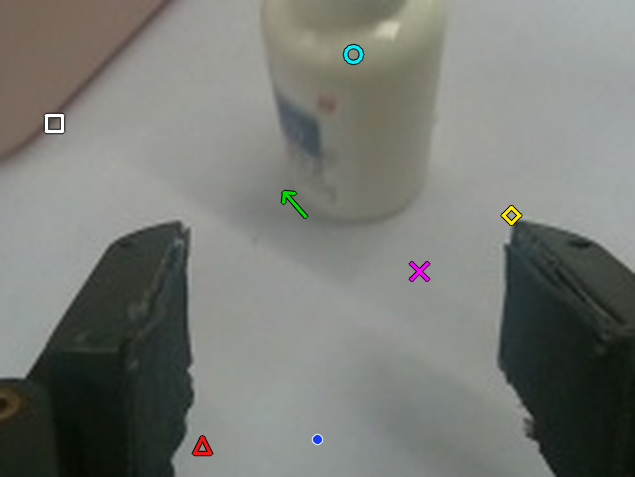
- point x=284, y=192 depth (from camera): 0.16m
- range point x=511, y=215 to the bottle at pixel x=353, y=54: 0.06m
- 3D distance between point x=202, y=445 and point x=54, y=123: 0.09m
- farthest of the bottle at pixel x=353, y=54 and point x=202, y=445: point x=202, y=445
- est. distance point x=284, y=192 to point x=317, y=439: 0.05m
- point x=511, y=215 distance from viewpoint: 0.15m
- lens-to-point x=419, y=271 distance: 0.15m
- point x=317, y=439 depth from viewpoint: 0.14m
